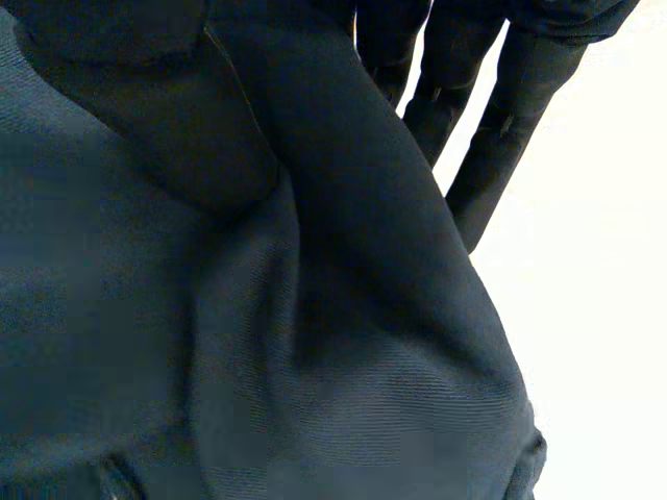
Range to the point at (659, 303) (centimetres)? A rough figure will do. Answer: 51 centimetres
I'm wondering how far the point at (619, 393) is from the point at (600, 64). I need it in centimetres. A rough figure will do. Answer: 43 centimetres
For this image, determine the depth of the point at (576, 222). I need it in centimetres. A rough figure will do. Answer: 55 centimetres
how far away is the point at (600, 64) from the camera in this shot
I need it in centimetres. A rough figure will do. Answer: 52 centimetres
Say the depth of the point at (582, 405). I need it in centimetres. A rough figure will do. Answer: 57 centimetres
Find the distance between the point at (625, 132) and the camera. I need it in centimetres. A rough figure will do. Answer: 51 centimetres
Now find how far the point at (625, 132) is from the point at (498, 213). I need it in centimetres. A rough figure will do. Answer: 18 centimetres
